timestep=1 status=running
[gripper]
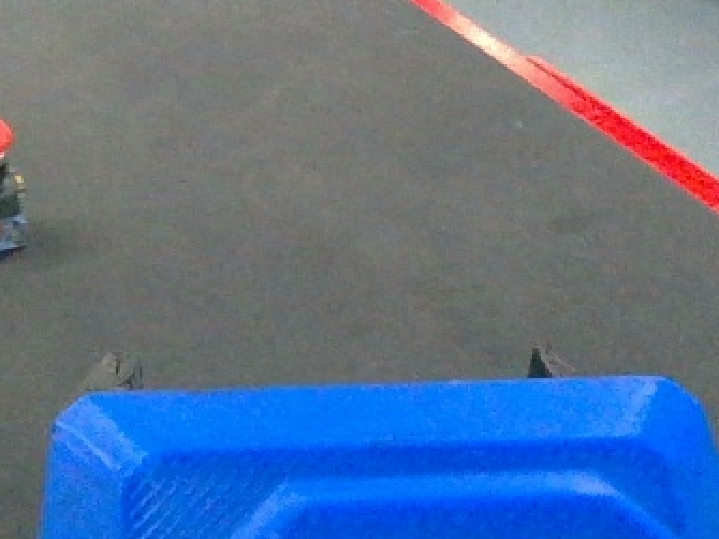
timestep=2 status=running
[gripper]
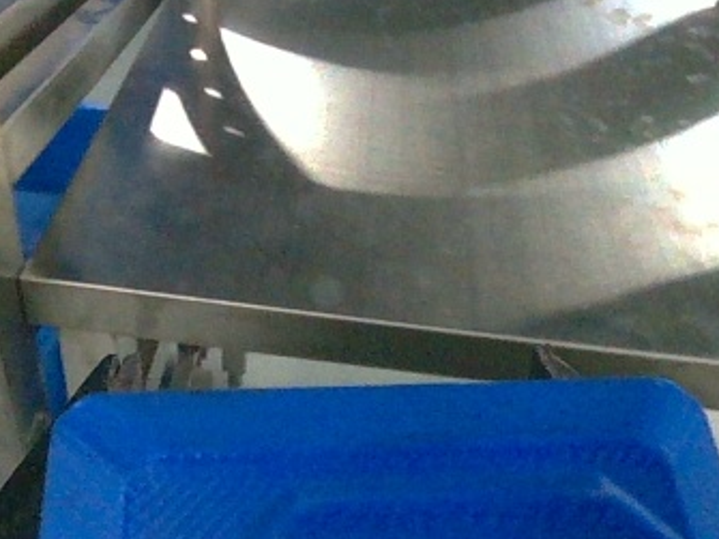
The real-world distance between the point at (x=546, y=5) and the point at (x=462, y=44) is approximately 12.7 cm.
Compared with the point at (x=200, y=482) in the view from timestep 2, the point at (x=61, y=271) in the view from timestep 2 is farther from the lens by 40.7 cm.
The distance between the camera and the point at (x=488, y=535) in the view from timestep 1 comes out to 6.4 cm.
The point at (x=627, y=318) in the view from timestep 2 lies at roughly 49.2 cm from the camera.
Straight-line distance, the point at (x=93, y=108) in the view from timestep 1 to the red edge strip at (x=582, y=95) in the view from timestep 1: 39.3 cm.
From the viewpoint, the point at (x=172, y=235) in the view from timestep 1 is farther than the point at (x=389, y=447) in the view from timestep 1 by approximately 46.3 cm.
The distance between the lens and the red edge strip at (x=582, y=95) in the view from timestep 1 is 72.5 cm.
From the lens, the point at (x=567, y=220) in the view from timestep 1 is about 59.2 cm away.
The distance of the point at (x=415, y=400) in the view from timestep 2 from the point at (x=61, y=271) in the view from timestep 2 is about 43.9 cm.
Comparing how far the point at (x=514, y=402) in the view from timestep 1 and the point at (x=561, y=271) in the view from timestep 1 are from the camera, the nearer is the point at (x=514, y=402) in the view from timestep 1.
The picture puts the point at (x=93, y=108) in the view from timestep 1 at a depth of 63.7 cm.
